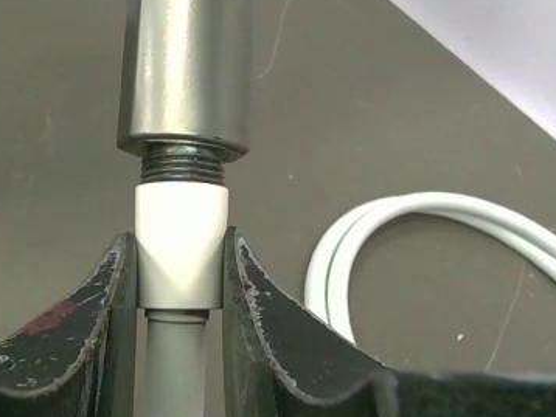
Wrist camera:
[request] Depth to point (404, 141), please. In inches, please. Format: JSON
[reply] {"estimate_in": 22.7}
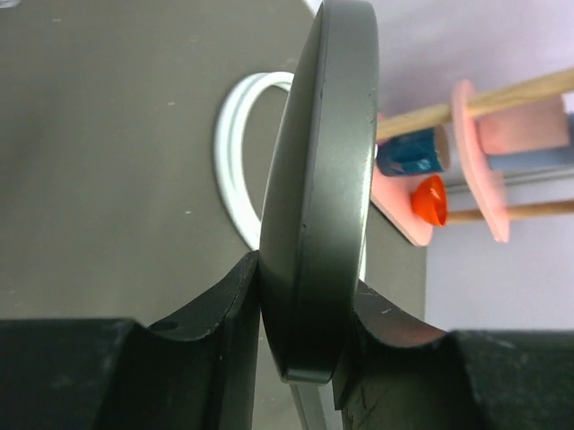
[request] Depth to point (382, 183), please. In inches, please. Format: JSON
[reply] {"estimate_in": 25.6}
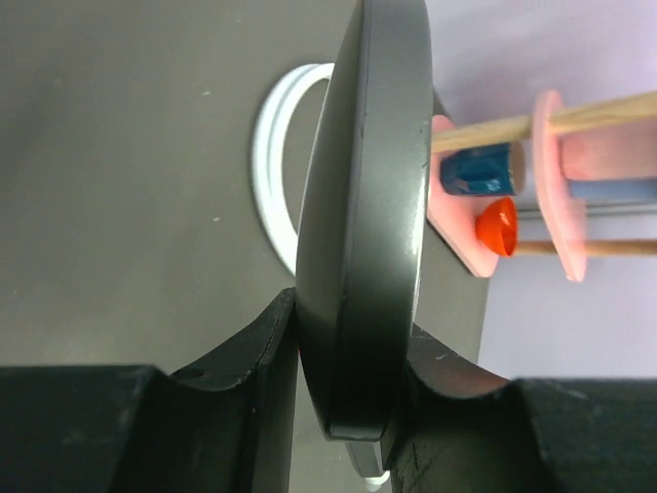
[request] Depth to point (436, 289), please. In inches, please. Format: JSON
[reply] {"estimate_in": 27.0}
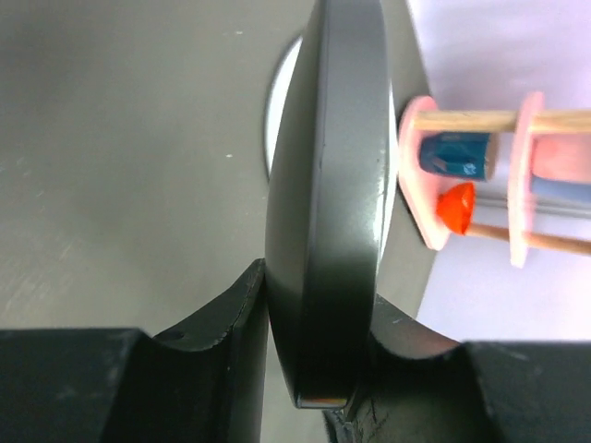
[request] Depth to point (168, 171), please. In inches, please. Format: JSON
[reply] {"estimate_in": 11.0}
